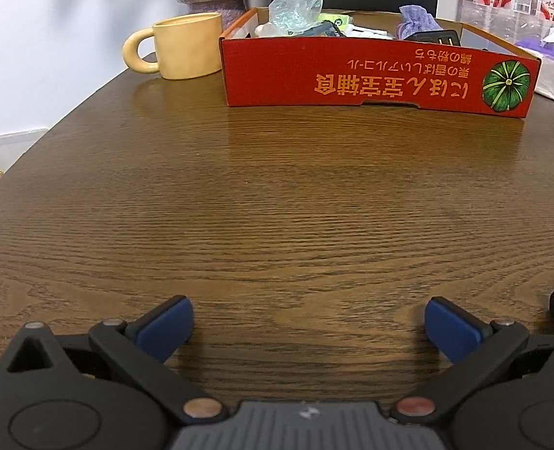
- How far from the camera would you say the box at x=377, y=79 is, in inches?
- 12.2 in
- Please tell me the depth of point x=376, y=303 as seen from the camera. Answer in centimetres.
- 15.9 cm
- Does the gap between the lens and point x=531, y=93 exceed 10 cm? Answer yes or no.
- yes
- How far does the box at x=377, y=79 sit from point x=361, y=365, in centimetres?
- 26.6 cm
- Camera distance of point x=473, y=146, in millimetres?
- 269 mm
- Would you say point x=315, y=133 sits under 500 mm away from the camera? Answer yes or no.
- yes
